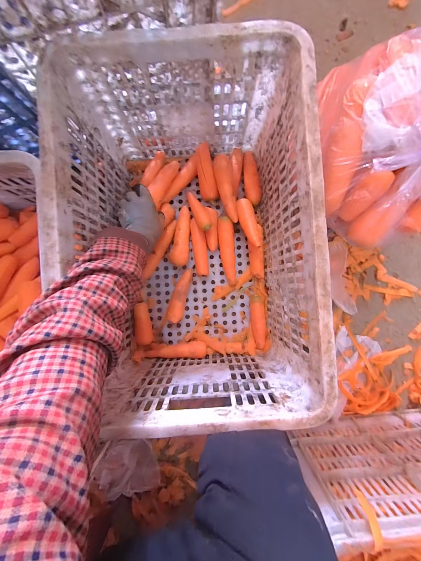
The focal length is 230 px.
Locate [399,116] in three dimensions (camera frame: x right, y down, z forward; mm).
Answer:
(236, -205, 283)

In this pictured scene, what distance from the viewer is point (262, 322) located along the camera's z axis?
52.6cm

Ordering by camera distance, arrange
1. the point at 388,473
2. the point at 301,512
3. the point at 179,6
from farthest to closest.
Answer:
the point at 388,473 > the point at 179,6 > the point at 301,512

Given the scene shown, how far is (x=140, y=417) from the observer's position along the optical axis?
30.4cm

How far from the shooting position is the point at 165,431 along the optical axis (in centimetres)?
28.9

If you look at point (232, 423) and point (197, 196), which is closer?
point (232, 423)

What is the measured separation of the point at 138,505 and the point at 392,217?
82.1 centimetres

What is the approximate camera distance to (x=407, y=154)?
0.951 ft

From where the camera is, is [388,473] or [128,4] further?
[388,473]

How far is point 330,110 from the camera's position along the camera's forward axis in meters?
0.330

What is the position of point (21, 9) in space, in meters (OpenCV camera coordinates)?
(-0.223, -0.321, 0.268)

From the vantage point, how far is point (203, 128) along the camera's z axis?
0.457 m

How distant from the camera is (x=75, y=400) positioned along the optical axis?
18.1cm

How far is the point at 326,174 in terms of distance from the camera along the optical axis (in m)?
0.334

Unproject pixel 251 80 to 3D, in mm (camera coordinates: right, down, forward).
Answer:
(66, -317, 360)

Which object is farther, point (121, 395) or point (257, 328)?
point (257, 328)

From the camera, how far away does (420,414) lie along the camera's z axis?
21.13 inches

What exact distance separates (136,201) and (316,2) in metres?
0.698

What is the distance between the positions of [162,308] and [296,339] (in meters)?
0.316

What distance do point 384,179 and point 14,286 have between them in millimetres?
642

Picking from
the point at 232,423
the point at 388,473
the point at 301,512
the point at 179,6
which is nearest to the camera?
the point at 301,512

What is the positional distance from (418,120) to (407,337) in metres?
0.511

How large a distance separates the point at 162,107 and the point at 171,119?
0.029 meters
